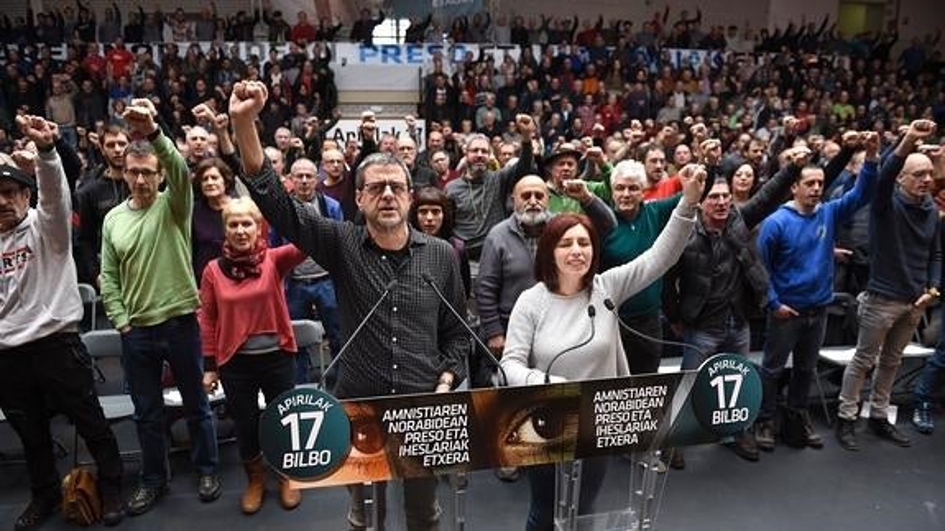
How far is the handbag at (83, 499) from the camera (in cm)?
290.4
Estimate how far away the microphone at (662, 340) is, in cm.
200.4
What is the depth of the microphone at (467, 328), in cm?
200.7
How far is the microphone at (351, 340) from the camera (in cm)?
195.4
